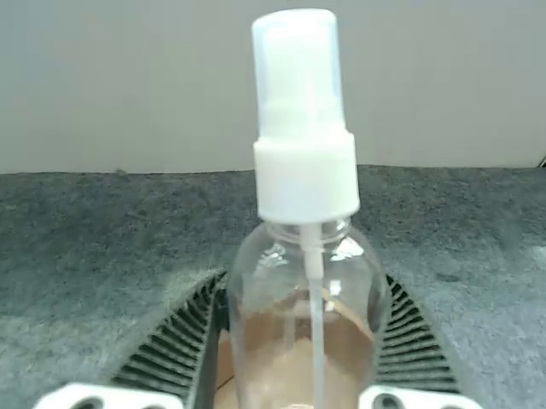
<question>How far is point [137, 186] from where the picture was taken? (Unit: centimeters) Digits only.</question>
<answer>33.2</answer>
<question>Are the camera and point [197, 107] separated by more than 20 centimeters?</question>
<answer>Yes.</answer>
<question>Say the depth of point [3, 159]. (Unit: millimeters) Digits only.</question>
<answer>322</answer>
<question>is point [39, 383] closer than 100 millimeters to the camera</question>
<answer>No.</answer>
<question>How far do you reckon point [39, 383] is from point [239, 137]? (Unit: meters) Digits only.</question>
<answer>0.223</answer>
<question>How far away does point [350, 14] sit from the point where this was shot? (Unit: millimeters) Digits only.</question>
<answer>281</answer>
